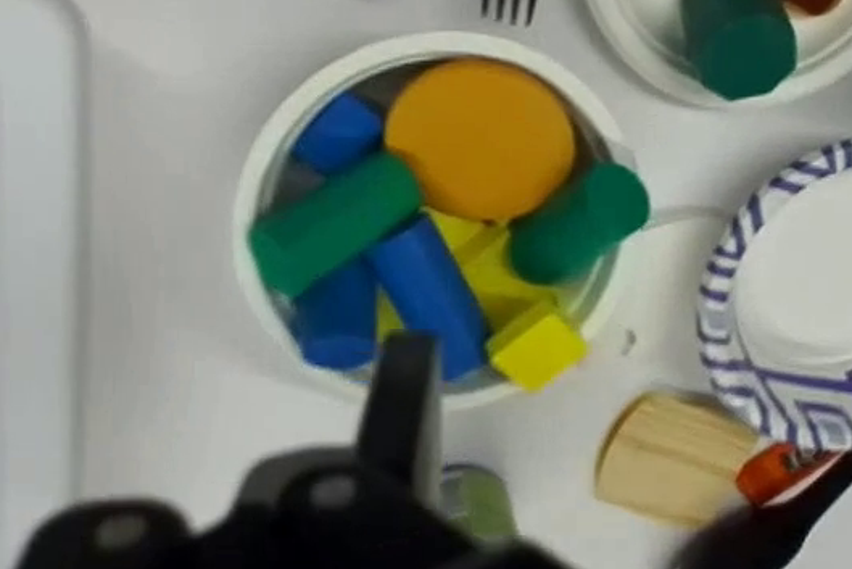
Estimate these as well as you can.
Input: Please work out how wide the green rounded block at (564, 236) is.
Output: My estimate is 2.9 cm.
